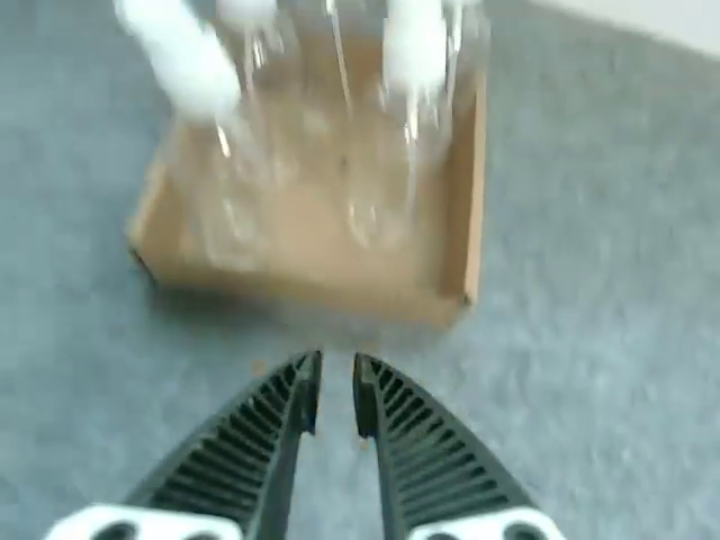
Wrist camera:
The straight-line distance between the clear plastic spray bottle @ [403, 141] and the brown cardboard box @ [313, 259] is ten centimetres.
